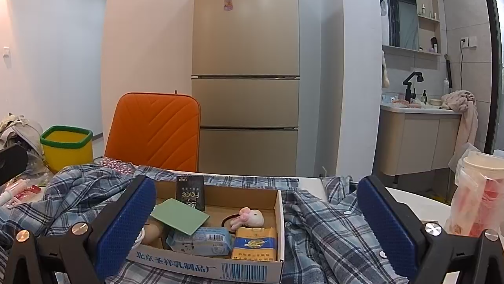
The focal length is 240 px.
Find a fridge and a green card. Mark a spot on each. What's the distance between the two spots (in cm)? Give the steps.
Fridge: pixel (245, 30), depth ≈ 110.6 cm
Green card: pixel (173, 213), depth ≈ 30.1 cm
Gap across the image ≈ 51.5 cm
Depth gap = 110.6 − 30.1 = 80.5 cm
Distance = √(gap across the image² + depth gap²) = √(51.5² + 80.5²) = 95.6 cm
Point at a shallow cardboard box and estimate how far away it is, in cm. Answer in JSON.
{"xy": [223, 202], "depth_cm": 39.8}
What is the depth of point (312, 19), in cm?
159.9
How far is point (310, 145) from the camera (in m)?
1.704
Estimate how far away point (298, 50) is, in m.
1.124
